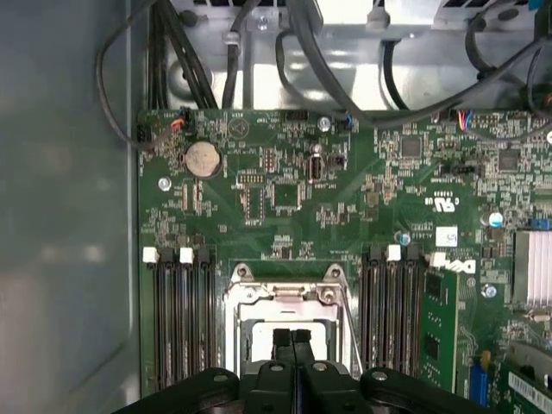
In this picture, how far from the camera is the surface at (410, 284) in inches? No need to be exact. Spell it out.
eight inches
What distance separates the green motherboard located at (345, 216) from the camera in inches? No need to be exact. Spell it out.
eight inches
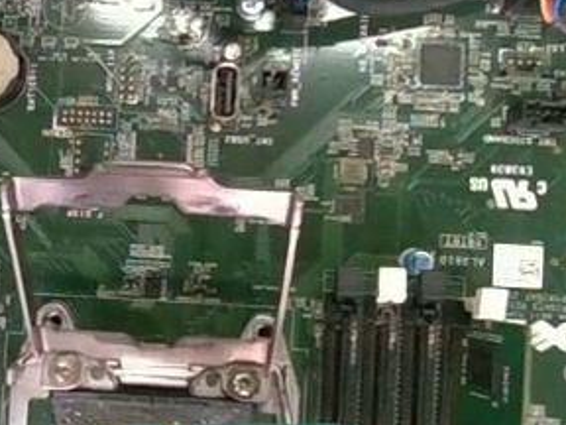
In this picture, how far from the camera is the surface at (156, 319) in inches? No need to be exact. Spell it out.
eight inches
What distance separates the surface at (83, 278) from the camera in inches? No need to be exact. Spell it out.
eight inches
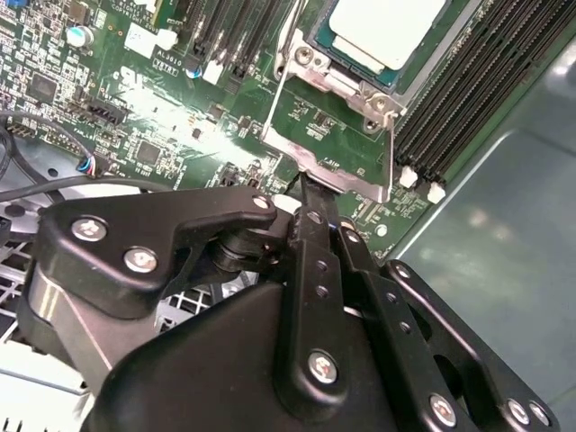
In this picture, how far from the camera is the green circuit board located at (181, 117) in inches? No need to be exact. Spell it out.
seven inches
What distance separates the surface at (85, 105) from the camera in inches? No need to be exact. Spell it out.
seven inches
